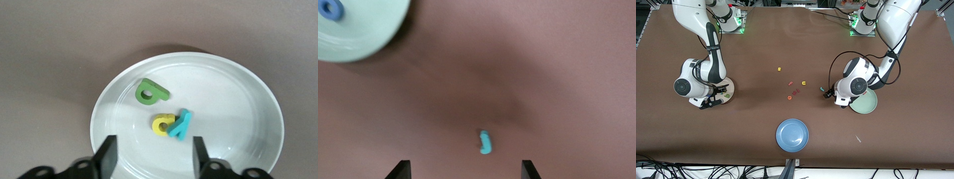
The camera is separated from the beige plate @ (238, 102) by 21.5 centimetres.
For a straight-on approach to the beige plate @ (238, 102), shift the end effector 8.3 centimetres to the right and 2.1 centimetres up.
